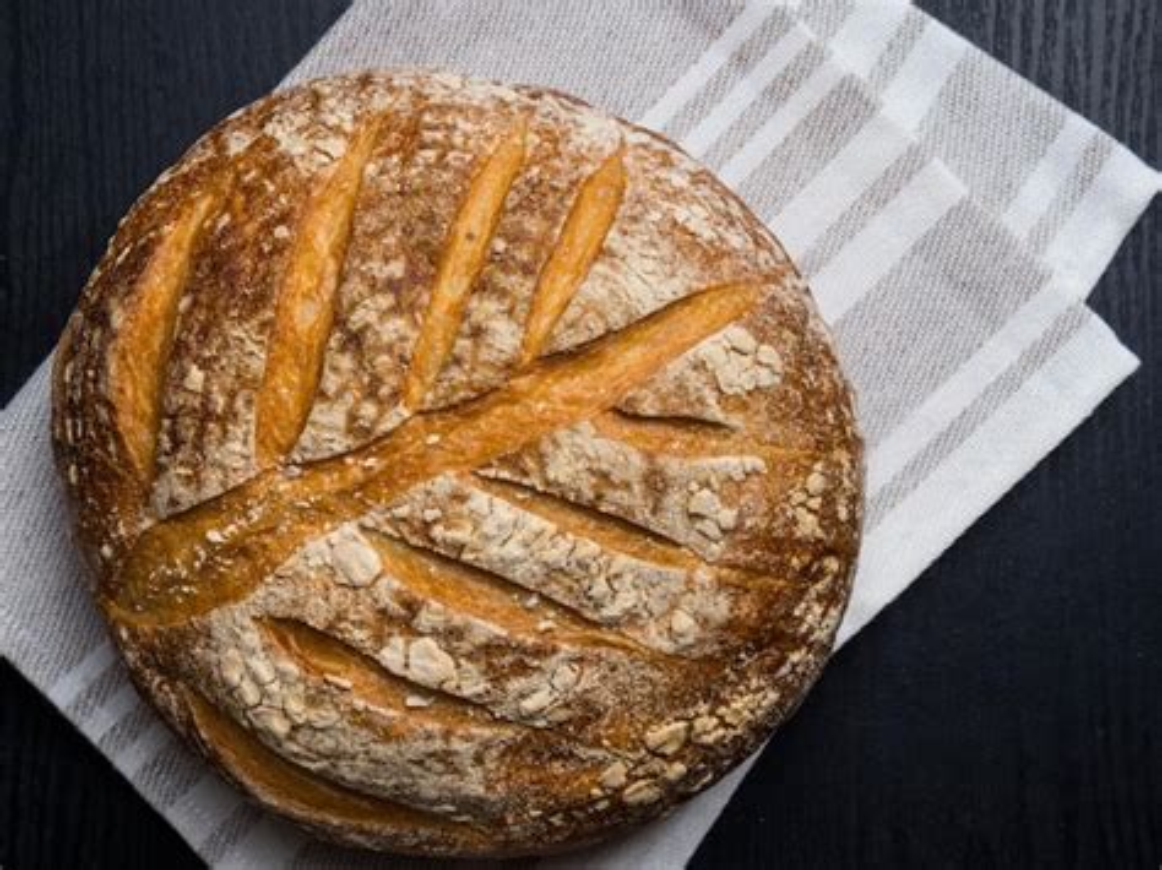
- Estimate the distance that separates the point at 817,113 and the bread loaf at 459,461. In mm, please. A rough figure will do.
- 199 mm
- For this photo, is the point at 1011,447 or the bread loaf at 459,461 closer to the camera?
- the bread loaf at 459,461
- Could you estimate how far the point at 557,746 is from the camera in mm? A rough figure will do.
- 685 mm
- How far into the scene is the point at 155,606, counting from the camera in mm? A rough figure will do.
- 695 mm
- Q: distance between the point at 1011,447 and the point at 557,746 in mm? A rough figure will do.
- 203 mm
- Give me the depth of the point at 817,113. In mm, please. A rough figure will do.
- 780 mm
